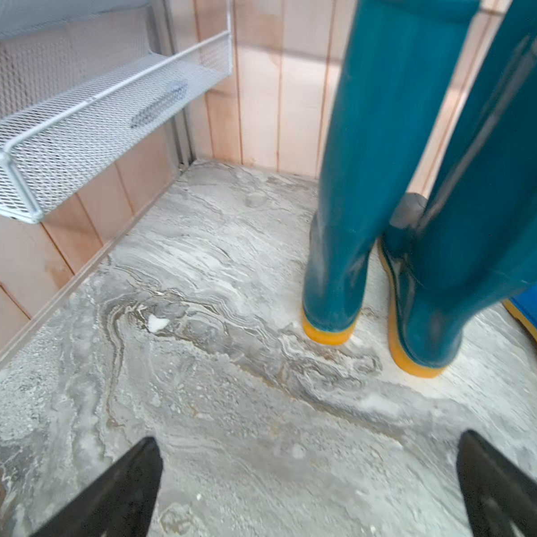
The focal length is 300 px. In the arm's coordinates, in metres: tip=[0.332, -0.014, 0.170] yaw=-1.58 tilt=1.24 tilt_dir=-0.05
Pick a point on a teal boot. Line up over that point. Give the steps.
Teal boot: at (407, 36)
Where the gripper would land: (289, 521)
Offset right in the picture ≈ 0.029 m
Offset up in the picture ≈ 0.101 m
Picture right, in the arm's axes = (cos(yaw), sin(yaw)) = (cos(-1.58), sin(-1.58)) = (-0.009, -1.000)
Picture up, in the arm's axes = (-sin(yaw), cos(yaw)) = (1.000, -0.009)
Move = offset right · picture right + offset up · picture up = 0.029 · (-0.009, -1.000) + 0.101 · (1.000, -0.009) = (0.101, -0.030) m
New position = tip + move = (0.332, -0.014) + (0.101, -0.030) = (0.433, -0.044) m
Length of the move = √(0.101² + (-0.030)²) = 0.105 m
Already lined up (within 0.02 m)? 0.105 ≥ 0.02, so no
